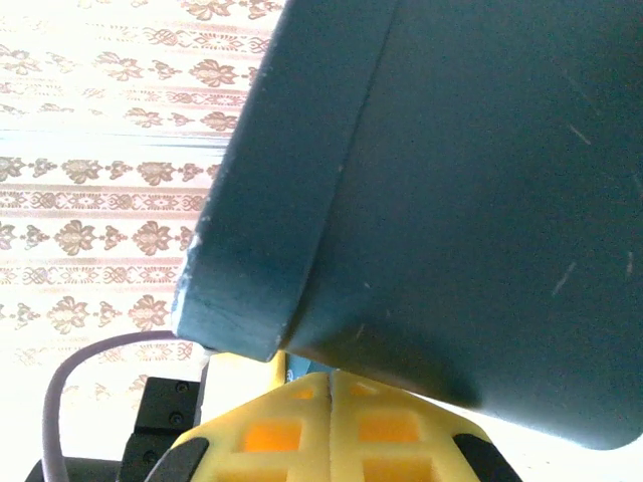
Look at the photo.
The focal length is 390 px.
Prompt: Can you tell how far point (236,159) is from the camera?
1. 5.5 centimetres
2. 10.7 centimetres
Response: 1.

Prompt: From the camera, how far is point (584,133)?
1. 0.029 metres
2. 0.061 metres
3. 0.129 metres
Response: 2.

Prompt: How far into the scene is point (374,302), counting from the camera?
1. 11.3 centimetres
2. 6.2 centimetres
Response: 2.

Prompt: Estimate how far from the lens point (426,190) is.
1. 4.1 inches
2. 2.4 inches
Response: 2.

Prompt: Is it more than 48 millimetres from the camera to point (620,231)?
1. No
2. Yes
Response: 2.

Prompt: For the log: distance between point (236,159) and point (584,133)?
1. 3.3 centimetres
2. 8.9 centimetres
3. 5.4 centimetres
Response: 3.

